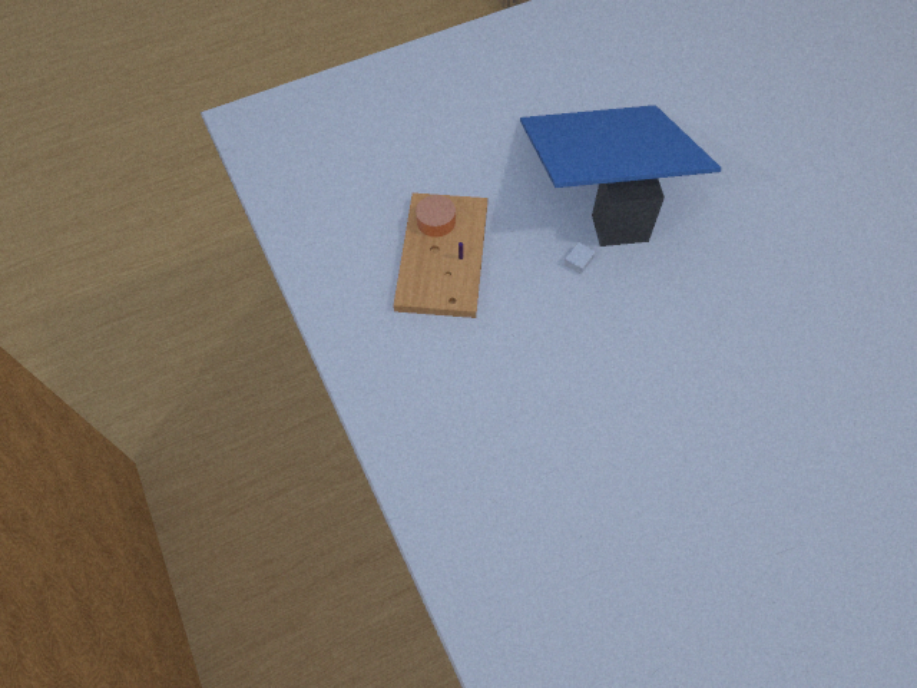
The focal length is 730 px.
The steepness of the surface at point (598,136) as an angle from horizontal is 26 degrees.
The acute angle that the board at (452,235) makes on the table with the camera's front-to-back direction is 7 degrees.
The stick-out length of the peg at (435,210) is 17 millimeters.
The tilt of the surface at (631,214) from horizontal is 90 degrees.
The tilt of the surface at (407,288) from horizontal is 0 degrees.
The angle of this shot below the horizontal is 61 degrees.
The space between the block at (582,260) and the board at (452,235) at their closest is 79 millimeters.
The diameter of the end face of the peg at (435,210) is 38 millimeters.
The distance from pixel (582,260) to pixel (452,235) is 127 millimeters.
